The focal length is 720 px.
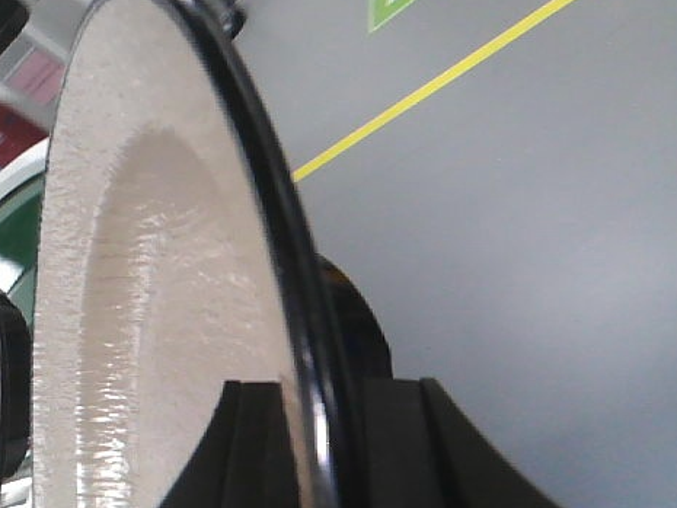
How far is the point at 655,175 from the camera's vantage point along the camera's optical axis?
1422 millimetres

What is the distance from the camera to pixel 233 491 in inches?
3.51

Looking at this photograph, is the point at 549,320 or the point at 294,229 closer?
the point at 294,229

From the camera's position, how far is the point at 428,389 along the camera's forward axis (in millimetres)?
107

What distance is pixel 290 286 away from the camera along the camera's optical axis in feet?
0.336

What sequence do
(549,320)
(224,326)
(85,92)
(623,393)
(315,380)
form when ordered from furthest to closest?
1. (549,320)
2. (623,393)
3. (85,92)
4. (224,326)
5. (315,380)

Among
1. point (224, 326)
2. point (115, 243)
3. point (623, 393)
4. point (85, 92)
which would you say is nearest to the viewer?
point (224, 326)

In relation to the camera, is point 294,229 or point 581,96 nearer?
point 294,229

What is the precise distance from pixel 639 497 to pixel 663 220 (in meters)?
0.507

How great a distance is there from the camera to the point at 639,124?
4.918 ft

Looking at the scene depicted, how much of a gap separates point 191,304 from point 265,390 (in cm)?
9.3

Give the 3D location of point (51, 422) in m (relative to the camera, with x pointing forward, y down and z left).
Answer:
(0.242, 0.057, 0.096)

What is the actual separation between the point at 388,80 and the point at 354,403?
234.1 cm

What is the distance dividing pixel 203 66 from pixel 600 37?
1789 mm

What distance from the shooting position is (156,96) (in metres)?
0.170

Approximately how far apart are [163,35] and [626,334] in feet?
4.277

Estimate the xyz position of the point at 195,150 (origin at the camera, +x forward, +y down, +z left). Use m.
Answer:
(0.166, -0.024, 0.033)

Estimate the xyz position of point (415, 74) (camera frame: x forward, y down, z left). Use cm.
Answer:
(225.6, -56.1, -24.2)

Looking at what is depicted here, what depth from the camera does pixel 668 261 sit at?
1.320 metres

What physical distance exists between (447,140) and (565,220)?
1.683ft

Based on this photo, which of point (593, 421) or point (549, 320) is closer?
point (593, 421)

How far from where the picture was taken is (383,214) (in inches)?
77.80

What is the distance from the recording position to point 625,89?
157.3 cm
